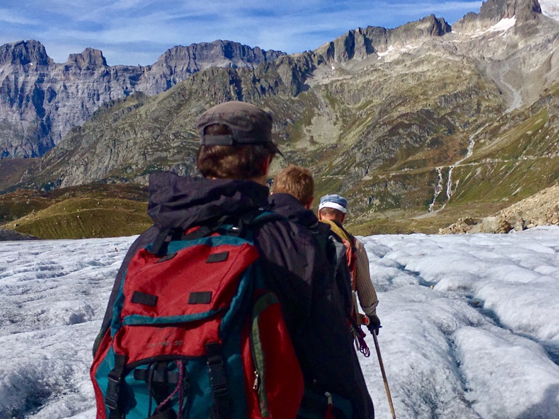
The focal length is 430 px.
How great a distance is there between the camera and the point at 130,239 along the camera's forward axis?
112ft

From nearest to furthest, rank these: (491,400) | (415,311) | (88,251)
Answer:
1. (491,400)
2. (415,311)
3. (88,251)

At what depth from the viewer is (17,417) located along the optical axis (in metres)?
7.68

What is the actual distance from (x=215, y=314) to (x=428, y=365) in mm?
7008

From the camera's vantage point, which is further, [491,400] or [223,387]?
[491,400]

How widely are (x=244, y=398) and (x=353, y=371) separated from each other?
3.43 ft

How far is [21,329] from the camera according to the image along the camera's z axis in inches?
452

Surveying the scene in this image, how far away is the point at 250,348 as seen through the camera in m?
3.23

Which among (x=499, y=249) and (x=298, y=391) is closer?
(x=298, y=391)

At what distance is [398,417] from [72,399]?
19.2 ft

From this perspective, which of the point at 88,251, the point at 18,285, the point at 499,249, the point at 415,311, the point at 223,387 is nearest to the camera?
the point at 223,387

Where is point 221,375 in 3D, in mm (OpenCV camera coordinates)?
(-408, 1180, 3135)

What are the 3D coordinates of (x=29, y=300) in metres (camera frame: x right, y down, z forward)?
(-7.35, 2.71, 13.60)

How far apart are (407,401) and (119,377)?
6077mm

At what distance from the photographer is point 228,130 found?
12.3 feet

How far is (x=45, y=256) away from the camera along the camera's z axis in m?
24.6

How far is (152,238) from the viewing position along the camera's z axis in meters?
3.96

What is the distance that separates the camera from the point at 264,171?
12.9 ft

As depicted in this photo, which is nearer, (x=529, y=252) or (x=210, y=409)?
(x=210, y=409)

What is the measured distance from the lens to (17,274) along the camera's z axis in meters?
17.8

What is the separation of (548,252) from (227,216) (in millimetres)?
18879

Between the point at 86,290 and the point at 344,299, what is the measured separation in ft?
42.4

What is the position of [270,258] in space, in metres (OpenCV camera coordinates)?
(-0.06, 0.39, 3.47)
